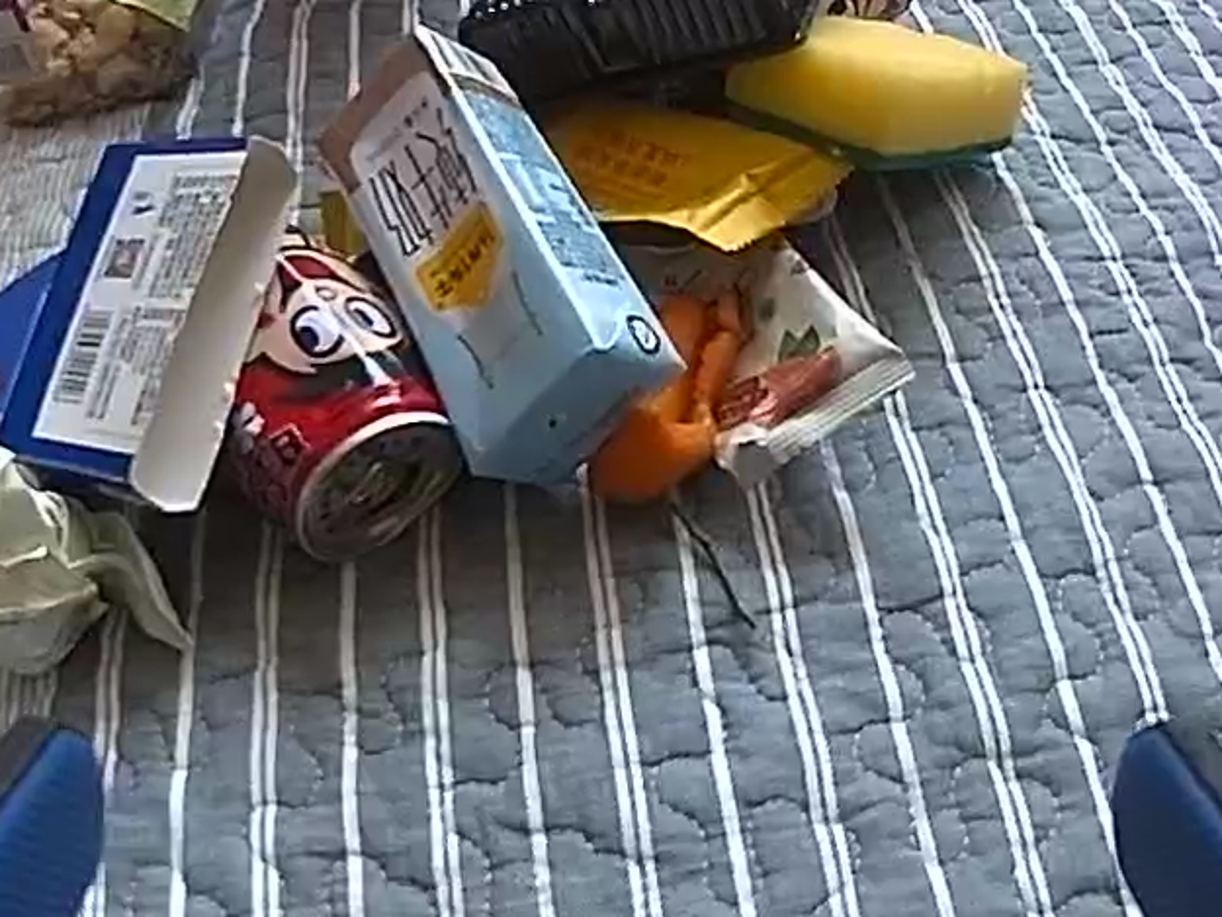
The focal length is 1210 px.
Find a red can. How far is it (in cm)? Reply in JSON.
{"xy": [341, 419], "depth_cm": 27.5}
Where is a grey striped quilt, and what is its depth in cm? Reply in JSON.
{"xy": [657, 829], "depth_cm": 25.7}
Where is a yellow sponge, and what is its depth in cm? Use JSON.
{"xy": [882, 96], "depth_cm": 31.9}
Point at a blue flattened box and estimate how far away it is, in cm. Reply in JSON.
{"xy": [135, 321], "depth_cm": 27.8}
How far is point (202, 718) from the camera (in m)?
0.279
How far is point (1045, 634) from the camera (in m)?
0.278
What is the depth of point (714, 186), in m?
0.332
